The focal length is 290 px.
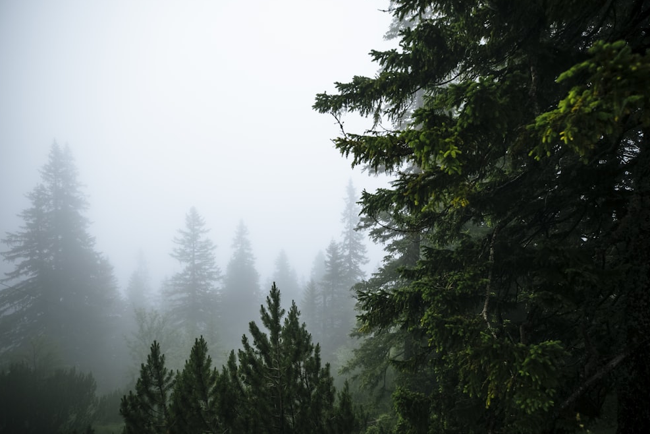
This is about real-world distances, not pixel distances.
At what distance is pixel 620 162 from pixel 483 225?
650cm

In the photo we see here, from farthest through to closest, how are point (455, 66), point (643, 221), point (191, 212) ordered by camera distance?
point (191, 212)
point (455, 66)
point (643, 221)

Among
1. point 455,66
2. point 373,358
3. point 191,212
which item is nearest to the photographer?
point 455,66

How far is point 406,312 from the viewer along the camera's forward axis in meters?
4.08

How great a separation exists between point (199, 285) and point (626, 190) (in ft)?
121

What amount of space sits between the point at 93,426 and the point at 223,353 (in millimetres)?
12418

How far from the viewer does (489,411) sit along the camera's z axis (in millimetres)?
3716

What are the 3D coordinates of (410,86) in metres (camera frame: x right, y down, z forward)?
(1.20, -1.83, 4.07)

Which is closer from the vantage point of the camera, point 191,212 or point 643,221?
point 643,221

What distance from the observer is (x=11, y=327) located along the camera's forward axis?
22983 millimetres

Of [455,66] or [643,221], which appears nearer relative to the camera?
[643,221]

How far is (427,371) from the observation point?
8198mm

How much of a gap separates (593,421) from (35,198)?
3821 centimetres

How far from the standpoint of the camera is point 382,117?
4558 mm

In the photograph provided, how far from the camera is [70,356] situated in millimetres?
24295

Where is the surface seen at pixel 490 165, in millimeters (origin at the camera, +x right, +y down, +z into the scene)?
(2326, -728, 4094)

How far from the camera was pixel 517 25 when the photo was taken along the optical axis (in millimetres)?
3368

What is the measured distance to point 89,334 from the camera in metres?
26.5

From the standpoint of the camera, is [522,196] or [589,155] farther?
[522,196]

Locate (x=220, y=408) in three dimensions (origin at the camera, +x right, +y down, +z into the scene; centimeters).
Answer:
(-185, 337, 513)

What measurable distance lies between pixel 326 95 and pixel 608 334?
461 centimetres

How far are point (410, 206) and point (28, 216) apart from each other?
3621 cm

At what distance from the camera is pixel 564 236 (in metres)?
3.73
